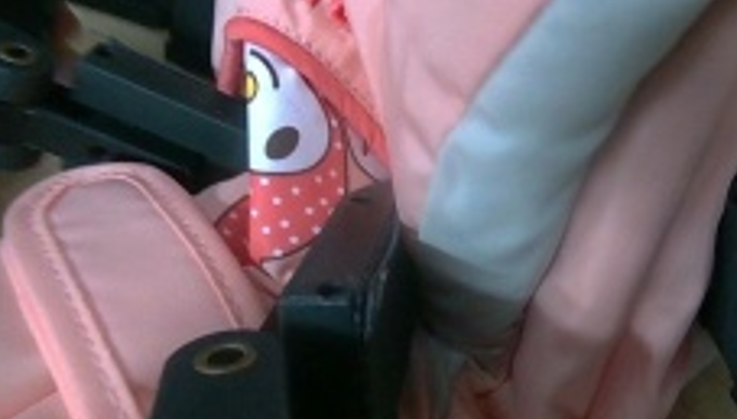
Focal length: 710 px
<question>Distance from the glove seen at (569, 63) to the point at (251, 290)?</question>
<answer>They're about 5.2 cm apart.</answer>
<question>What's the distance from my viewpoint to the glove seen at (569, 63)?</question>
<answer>Roughly 6.4 cm from the viewpoint.</answer>
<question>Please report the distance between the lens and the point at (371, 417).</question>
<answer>Roughly 7.1 cm.</answer>
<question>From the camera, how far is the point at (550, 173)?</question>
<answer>It's about 7.2 cm away.</answer>
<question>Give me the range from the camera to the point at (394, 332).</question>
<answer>Looks like 8.0 cm.</answer>
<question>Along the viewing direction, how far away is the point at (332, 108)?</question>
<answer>Looks like 10.3 cm.</answer>
